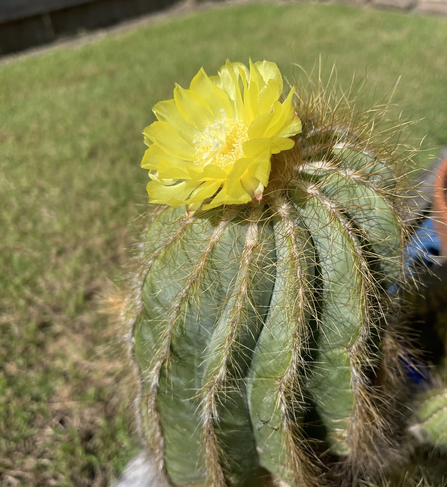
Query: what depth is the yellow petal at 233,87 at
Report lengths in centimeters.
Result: Its depth is about 20.0 centimeters.
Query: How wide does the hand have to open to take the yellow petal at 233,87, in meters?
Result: 0.007 meters
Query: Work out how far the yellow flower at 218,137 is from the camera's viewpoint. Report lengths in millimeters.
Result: I'd estimate 193 millimeters.
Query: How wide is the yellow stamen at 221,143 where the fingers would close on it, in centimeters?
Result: Maybe 1.7 centimeters.
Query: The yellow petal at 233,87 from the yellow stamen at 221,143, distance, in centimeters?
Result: About 2.0 centimeters, straight-line.
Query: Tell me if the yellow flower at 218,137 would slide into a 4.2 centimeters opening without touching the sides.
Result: nope
